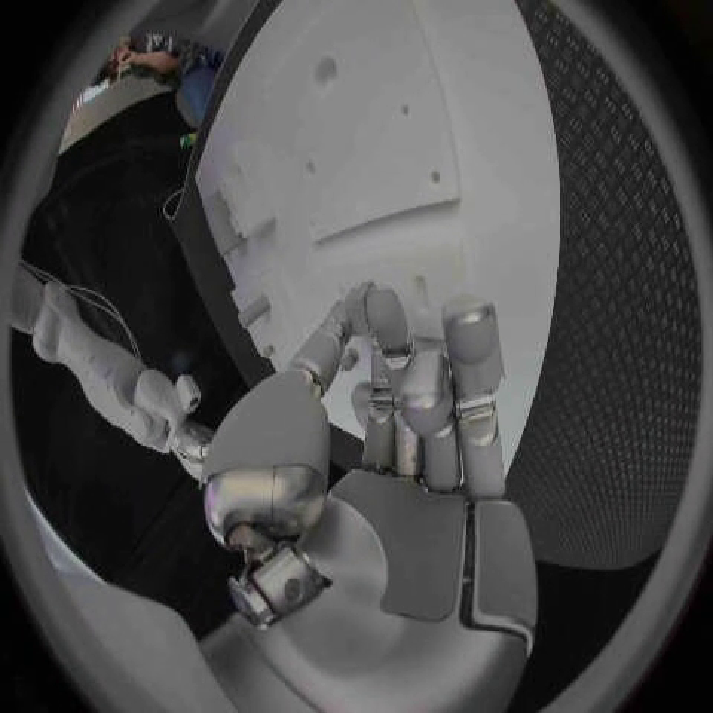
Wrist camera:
Is the separation between the spot at (262, 189) and the camera under 320mm? Return JSON.
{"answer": true}
Is the separation between the spot at (477, 192) and the camera under 60mm? Return JSON.
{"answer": false}
Is the separation between the spot at (354, 137) and the camera under 50mm? Return JSON.
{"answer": false}
